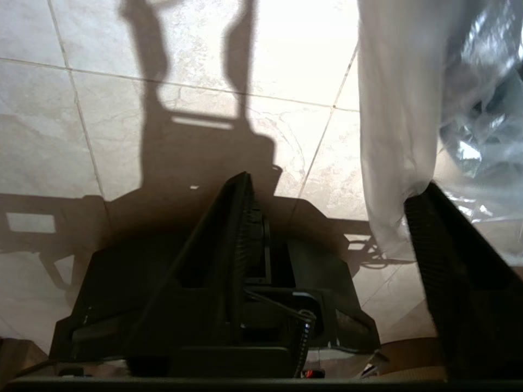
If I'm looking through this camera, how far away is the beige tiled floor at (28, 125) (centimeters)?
46 centimeters
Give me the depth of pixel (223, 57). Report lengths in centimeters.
40 centimeters
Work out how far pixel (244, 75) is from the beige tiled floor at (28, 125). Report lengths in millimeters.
277 millimeters
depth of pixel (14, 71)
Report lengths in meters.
0.41 meters
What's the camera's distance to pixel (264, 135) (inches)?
19 inches
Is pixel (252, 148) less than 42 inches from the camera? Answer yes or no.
yes
